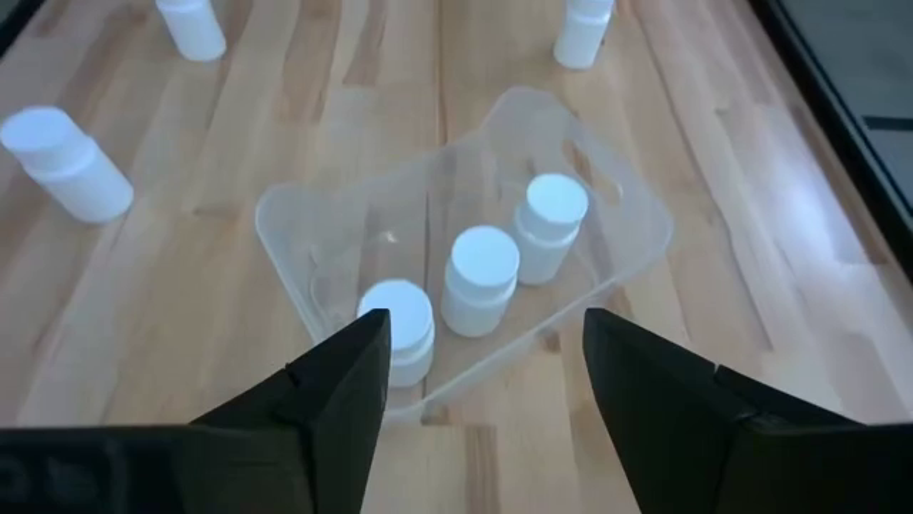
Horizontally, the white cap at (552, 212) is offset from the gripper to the right.
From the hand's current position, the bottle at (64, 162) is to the left.
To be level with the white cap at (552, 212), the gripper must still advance 0.162 m.
